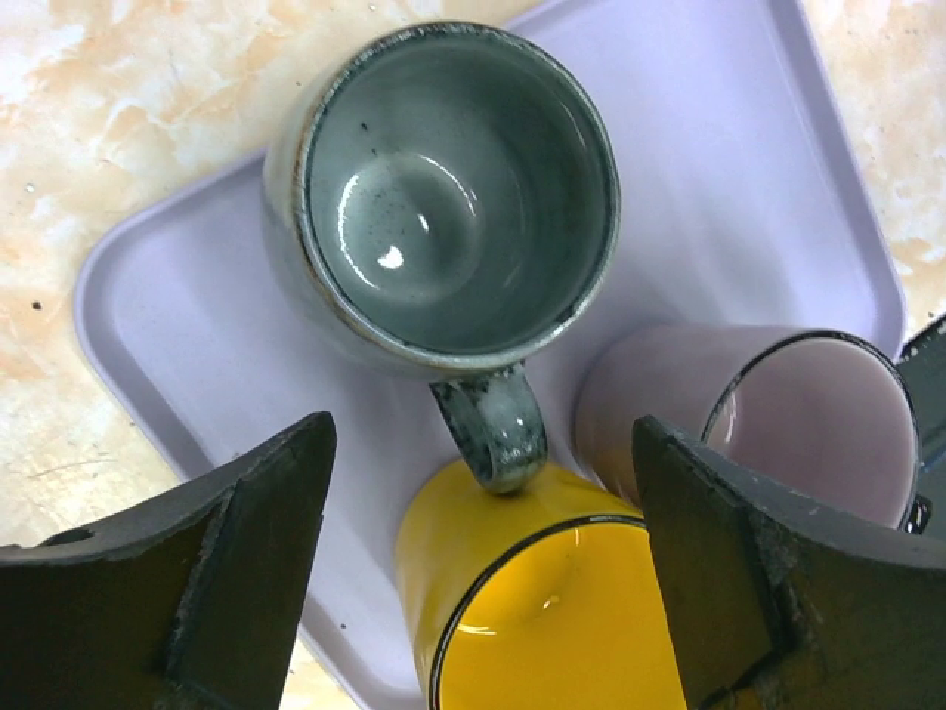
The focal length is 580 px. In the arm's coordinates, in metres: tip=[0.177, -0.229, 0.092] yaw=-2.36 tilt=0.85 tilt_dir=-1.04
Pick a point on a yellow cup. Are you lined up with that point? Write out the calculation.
Yellow cup: at (529, 592)
Where the gripper would land if lowered straight down: (480, 428)
Offset right in the image ≈ 0.039 m
Offset up in the image ≈ -0.081 m
Image right, in the arm's axes = (cos(yaw), sin(yaw)) = (cos(-2.36), sin(-2.36)) = (-0.710, -0.704)
Image up, in the arm's axes = (-sin(yaw), cos(yaw)) = (0.704, -0.710)
Move = offset right × image right + offset up × image up = 0.039 × (-0.710, -0.704) + (-0.081) × (0.704, -0.710) = (-0.085, 0.030) m
Target = tip + move = (0.177, -0.229) + (-0.085, 0.030) = (0.092, -0.199) m
Distance to move = √((-0.085)² + 0.030²) = 0.090 m
Lined up (within 0.02 m)? 0.090 ≥ 0.02, so no
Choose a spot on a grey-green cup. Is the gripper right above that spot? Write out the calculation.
Grey-green cup: at (441, 191)
Where the gripper would land if lowered straight down: (480, 428)
Offset right in the image ≈ 0.002 m
Offset up in the image ≈ 0.074 m
Image right, in the arm's axes = (cos(yaw), sin(yaw)) = (cos(-2.36), sin(-2.36)) = (-0.710, -0.704)
Image up, in the arm's axes = (-sin(yaw), cos(yaw)) = (0.704, -0.710)
Move = offset right × image right + offset up × image up = 0.002 × (-0.710, -0.704) + 0.074 × (0.704, -0.710) = (0.051, -0.054) m
Target = tip + move = (0.177, -0.229) + (0.051, -0.054) = (0.228, -0.283) m
Distance to move = √(0.051² + (-0.054)²) = 0.074 m
Lined up (within 0.02 m)? 0.074 ≥ 0.02, so no
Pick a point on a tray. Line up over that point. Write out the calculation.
Tray: at (750, 228)
Where the gripper would land if lowered straight down: (480, 428)
Offset right in the image ≈ 0.147 m
Offset up in the image ≈ 0.070 m
Image right, in the arm's axes = (cos(yaw), sin(yaw)) = (cos(-2.36), sin(-2.36)) = (-0.710, -0.704)
Image up, in the arm's axes = (-sin(yaw), cos(yaw)) = (0.704, -0.710)
Move = offset right × image right + offset up × image up = 0.147 × (-0.710, -0.704) + 0.070 × (0.704, -0.710) = (-0.055, -0.153) m
Target = tip + move = (0.177, -0.229) + (-0.055, -0.153) = (0.122, -0.382) m
Distance to move = √((-0.055)² + (-0.153)²) = 0.163 m
Lined up before the move (within 0.02 m)? 0.163 ≥ 0.02, so no
